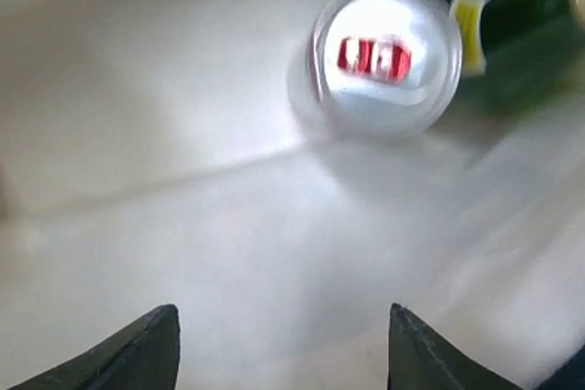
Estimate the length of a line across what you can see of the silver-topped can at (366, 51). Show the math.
Actual size ≈ 5.3 cm
Opposite edges: (310, 36), (459, 78)
Apparent size = sqrt((459 - 310)^2 + (78 - 36)^2) = 155 px
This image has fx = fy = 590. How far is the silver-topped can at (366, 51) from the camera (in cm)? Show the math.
Distance = focal length * actual size / apparent size = 590 * 5.3 / 155 = 20.2 cm
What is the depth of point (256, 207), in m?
0.281
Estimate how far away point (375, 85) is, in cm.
19.9
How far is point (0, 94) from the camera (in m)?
0.313
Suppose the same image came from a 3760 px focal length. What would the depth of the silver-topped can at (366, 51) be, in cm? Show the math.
Distance = focal length * actual size / apparent size = 3760 * 5.3 / 155 = 128.6 cm
